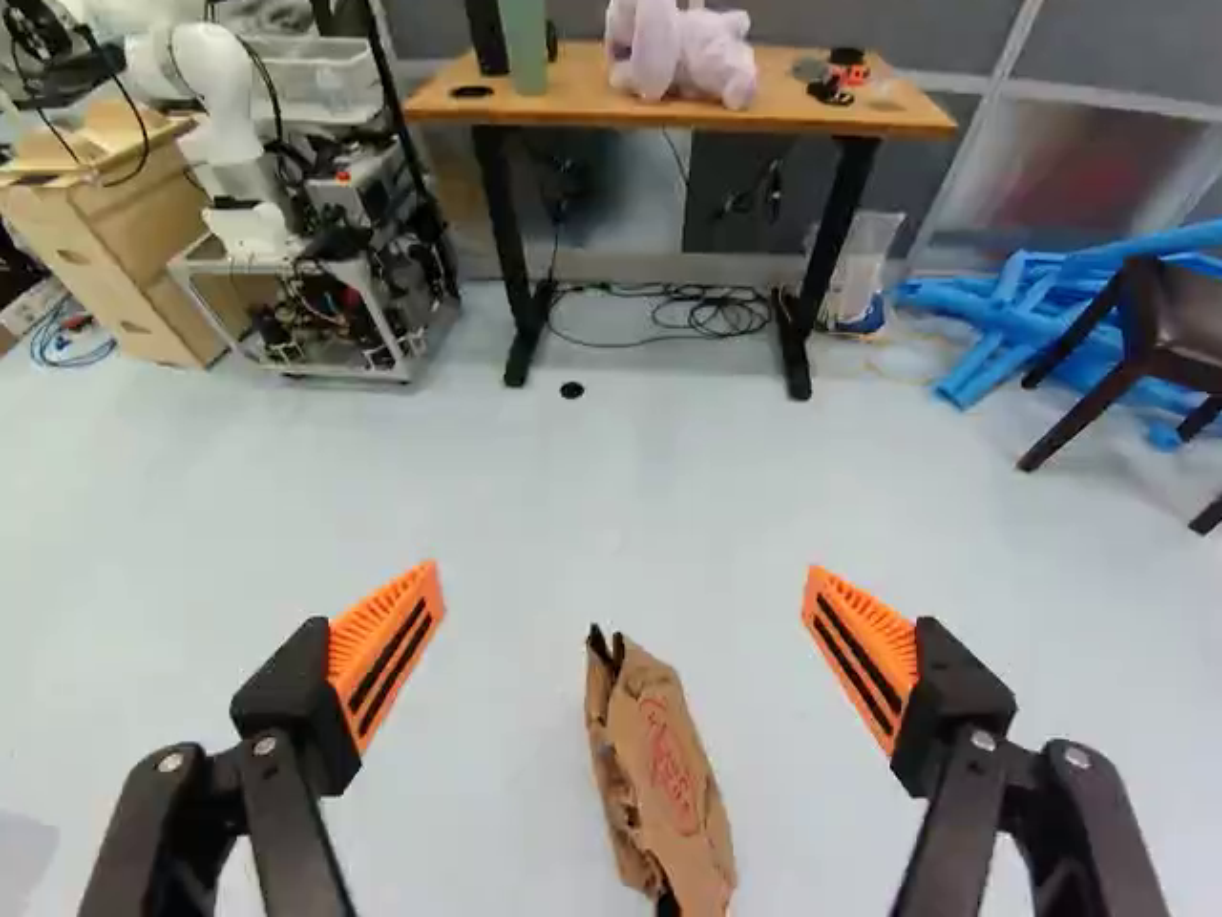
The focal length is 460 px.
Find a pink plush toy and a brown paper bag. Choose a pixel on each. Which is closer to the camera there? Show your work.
Pink plush toy: pixel (663, 48), depth ≈ 84.6 cm
Brown paper bag: pixel (669, 822), depth ≈ 59.0 cm
Depths: 59.0 < 84.6
Answer: brown paper bag
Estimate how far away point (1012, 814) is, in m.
0.102
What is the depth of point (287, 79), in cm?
103.5
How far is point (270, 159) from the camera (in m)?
1.019
